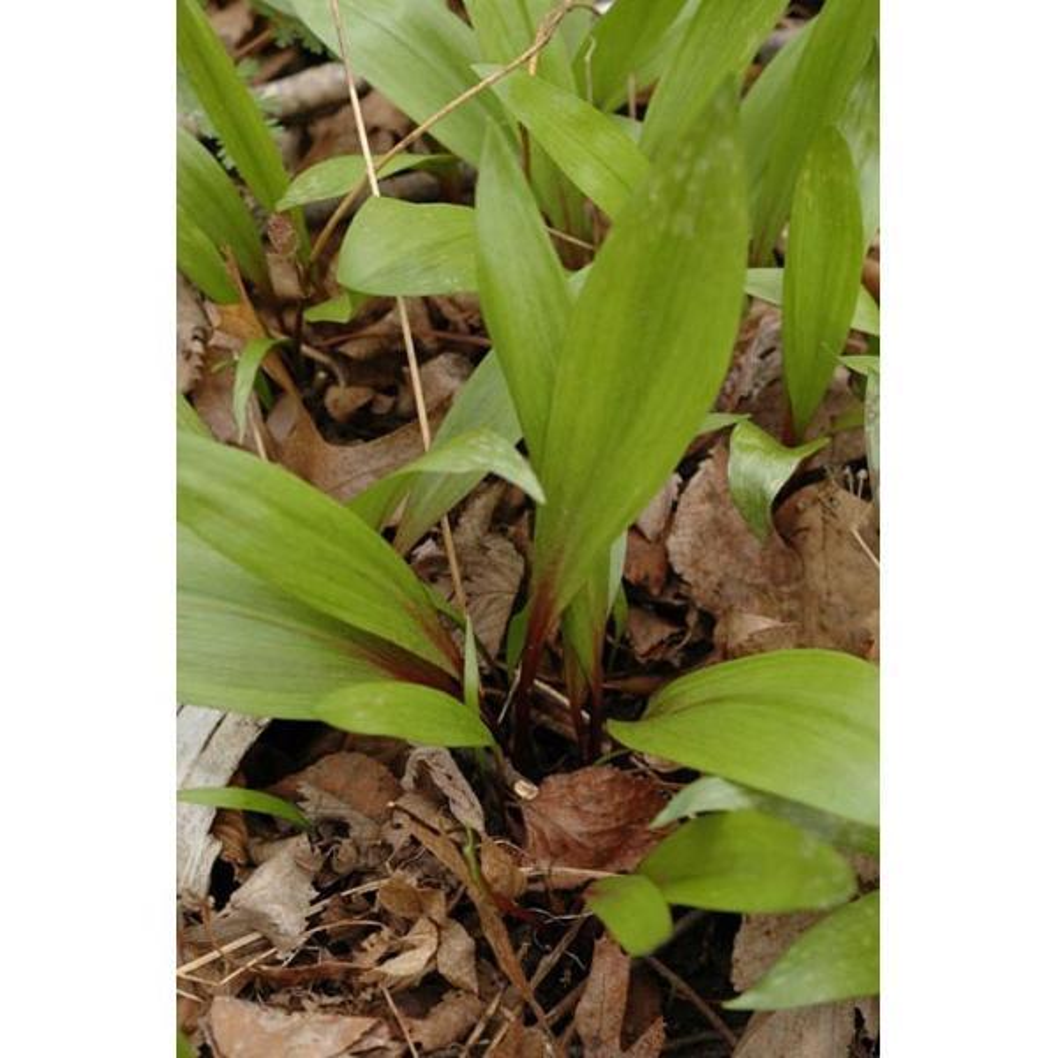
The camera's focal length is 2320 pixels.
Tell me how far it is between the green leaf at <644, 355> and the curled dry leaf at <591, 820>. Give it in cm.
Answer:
17.7 cm
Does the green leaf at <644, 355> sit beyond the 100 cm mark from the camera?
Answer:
no
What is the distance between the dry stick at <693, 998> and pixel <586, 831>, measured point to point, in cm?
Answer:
6.7 cm
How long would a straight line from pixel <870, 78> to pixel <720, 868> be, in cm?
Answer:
31.5 cm
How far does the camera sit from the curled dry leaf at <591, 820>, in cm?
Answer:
80.2 cm
